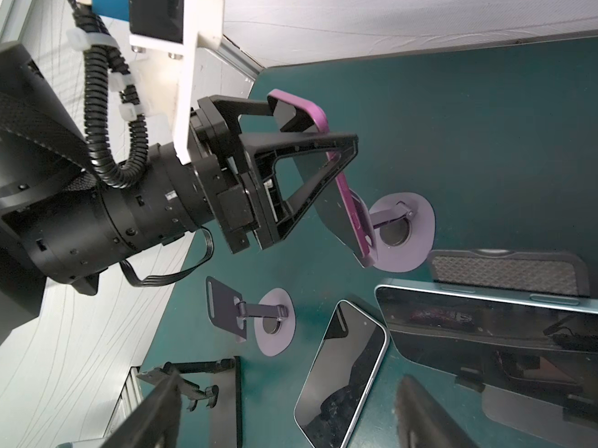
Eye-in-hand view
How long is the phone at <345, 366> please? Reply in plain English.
Lengthwise, the phone at <345, 366> comes in at around 5.9 in.

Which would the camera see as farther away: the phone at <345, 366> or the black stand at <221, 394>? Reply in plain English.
Between the black stand at <221, 394> and the phone at <345, 366>, the one that lies farther from the camera is the black stand.

